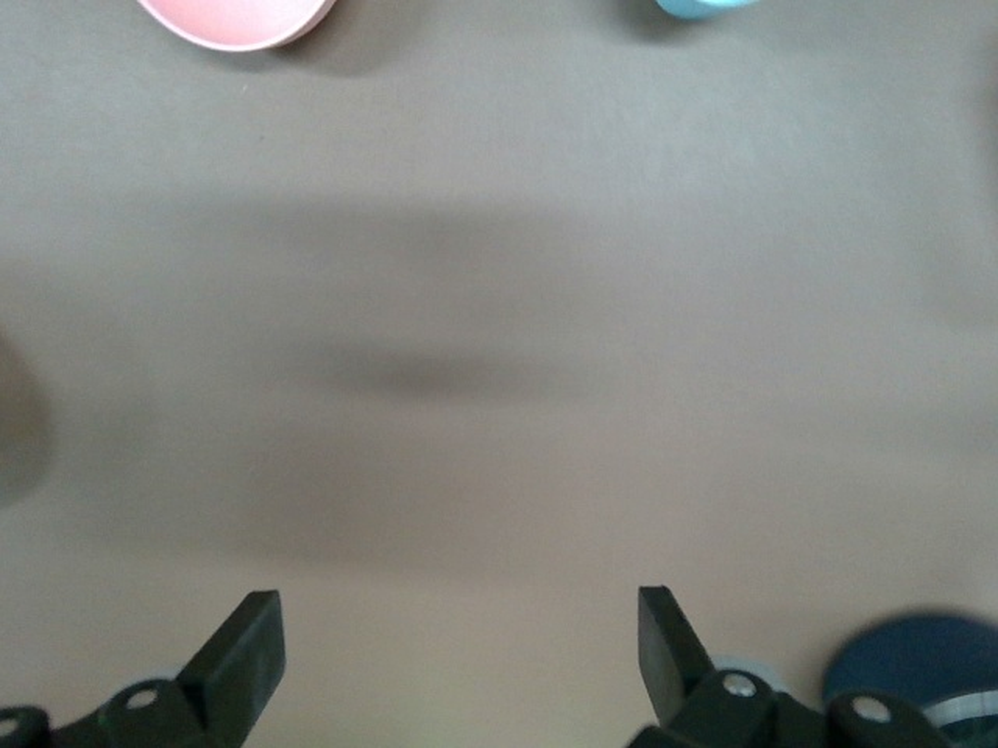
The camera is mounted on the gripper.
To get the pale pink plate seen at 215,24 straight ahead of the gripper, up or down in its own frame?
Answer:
up
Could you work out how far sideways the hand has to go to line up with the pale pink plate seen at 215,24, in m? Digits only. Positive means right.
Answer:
-0.160
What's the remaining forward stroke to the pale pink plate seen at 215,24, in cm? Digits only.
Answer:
22.7
